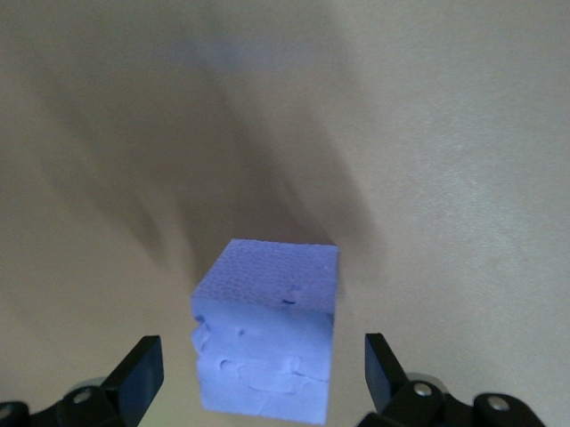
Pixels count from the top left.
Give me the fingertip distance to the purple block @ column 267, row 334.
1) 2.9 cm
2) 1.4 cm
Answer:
1
